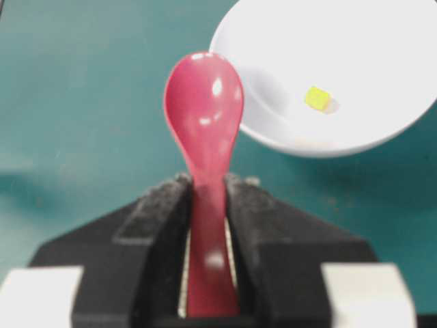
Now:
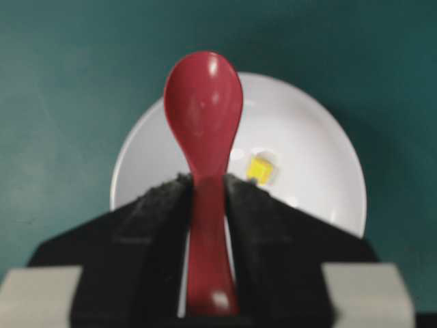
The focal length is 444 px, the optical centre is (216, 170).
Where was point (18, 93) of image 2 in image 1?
[120, 33]
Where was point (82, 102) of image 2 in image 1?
[175, 37]
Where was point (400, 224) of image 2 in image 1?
out of view
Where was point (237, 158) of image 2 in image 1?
[314, 64]
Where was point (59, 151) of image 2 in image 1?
[148, 71]
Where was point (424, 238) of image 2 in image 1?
out of view
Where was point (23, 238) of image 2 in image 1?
[101, 138]
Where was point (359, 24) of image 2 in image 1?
out of view
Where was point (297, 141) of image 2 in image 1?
[372, 40]
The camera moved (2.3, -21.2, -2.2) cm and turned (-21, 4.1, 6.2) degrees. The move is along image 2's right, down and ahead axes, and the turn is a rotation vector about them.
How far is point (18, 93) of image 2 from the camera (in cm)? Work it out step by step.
Same point in image 1: (120, 33)
Lens distortion: small
Without the rotation = (120, 33) rotated by (21, -4.1, -6.2) degrees = (34, -167)
Disparity in y = -167 - 93 = -260 px
Pixels from centre = -167 - 170 = -337 px
Depth = (focal length * move down - pixels from centre * move ahead) / disparity = (444 * (-21.2) - (-337) * (-2.2)) / (-260) = (-9412.8 - 741.4) / (-260) = -10154.2 / (-260) = 39.1 cm
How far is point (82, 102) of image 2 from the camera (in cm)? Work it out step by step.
Same point in image 1: (175, 37)
Lens distortion: small
Without the rotation = (175, 37) rotated by (21, -4.1, -6.2) degrees = (103, -167)
Disparity in y = -167 - 102 = -269 px
Pixels from centre = -167 - 170 = -337 px
Depth = (focal length * move down - pixels from centre * move ahead) / disparity = (444 * (-21.2) - (-337) * (-2.2)) / (-269) = (-9412.8 - 741.4) / (-269) = -10154.2 / (-269) = 37.7 cm
